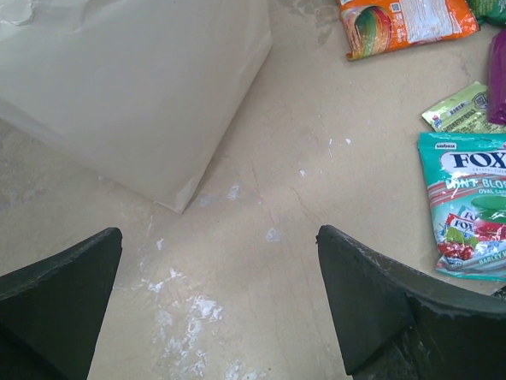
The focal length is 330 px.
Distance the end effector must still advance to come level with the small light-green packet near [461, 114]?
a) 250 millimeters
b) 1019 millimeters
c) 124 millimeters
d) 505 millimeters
a
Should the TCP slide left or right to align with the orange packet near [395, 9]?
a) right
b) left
a
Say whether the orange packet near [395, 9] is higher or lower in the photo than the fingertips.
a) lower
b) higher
b
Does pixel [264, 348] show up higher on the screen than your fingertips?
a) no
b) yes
a
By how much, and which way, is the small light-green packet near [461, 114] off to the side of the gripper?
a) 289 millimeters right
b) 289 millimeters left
a
